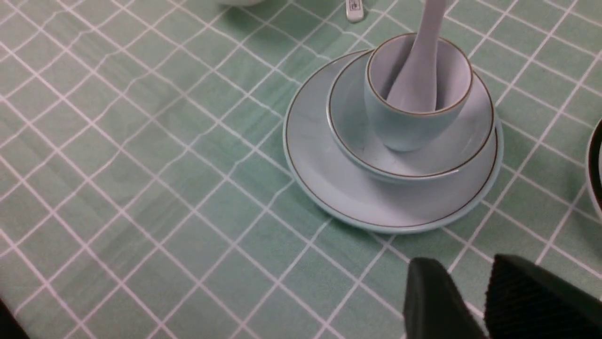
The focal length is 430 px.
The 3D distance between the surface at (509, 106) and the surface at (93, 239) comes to 38.3 centimetres.
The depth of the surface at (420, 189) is 34.8 centimetres.
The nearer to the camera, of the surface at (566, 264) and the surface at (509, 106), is the surface at (566, 264).
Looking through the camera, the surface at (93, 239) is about 35.8 centimetres away.
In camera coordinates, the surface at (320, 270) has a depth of 33.5 centimetres.
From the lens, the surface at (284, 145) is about 36.4 centimetres away.
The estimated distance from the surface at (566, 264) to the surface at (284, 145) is 24.0 centimetres.
